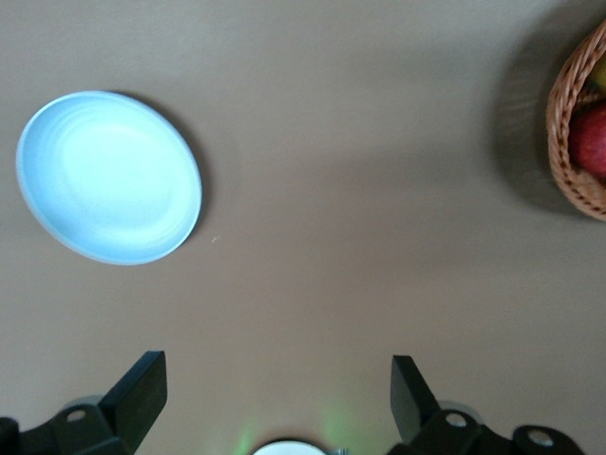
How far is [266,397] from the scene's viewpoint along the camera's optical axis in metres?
0.595

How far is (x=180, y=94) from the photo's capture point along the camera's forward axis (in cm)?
40.7

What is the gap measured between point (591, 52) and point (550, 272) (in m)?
0.277

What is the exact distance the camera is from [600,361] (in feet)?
1.825

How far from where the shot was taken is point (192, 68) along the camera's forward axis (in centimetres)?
39.6

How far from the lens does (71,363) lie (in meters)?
0.569

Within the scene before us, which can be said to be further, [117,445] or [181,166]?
[181,166]

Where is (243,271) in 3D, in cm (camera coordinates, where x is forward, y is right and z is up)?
(49.9, -7.8, -5.8)

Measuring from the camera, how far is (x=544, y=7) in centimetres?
37.3

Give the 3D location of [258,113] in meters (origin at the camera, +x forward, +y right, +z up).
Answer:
(0.415, -0.049, 0.123)

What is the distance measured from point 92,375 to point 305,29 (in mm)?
571

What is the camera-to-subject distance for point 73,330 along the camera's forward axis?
542mm

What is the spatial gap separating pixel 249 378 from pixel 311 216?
0.283 meters

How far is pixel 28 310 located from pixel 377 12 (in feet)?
1.910

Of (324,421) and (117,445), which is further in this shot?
(324,421)

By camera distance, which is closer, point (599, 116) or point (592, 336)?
point (599, 116)

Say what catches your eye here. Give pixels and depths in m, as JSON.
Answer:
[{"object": "blue plate", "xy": [108, 177], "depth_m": 0.439}, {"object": "apple", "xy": [598, 139], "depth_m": 0.360}, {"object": "basket", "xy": [575, 139], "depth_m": 0.376}]

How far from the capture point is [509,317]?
0.526 metres
